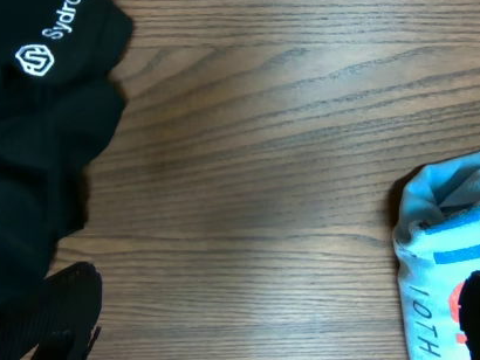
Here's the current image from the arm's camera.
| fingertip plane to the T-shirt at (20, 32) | 126 mm. |
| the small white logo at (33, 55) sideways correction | Left: 127 mm. |
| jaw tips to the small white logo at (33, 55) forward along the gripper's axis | 123 mm. |
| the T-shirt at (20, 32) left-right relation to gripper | Left. |
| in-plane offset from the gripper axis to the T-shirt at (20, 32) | Left: 132 mm, then up: 42 mm. |
